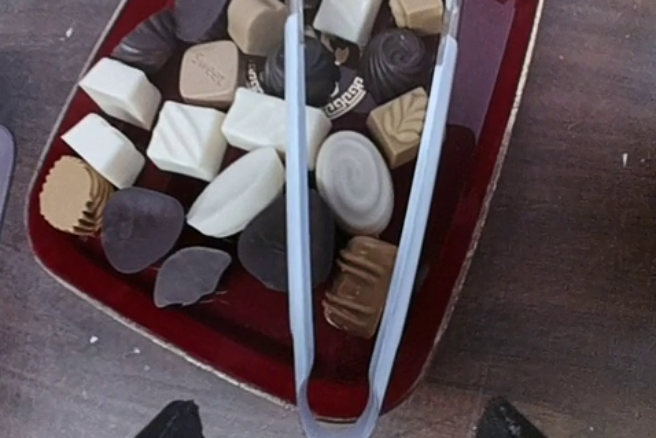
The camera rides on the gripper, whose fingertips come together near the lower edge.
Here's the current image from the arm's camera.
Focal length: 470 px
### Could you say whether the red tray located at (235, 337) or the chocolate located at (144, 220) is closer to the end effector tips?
The red tray.

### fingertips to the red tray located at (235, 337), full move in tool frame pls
Left: 0.036 m, down: 0.031 m, forward: 0.061 m.

